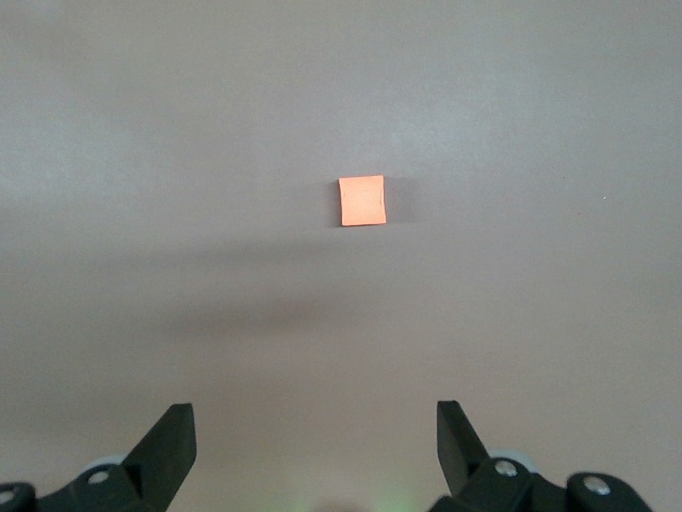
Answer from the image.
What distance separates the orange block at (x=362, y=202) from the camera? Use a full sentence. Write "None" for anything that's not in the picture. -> The distance from the camera to the orange block at (x=362, y=202) is 554 mm.
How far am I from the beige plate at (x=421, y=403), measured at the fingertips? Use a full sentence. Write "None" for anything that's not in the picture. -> None
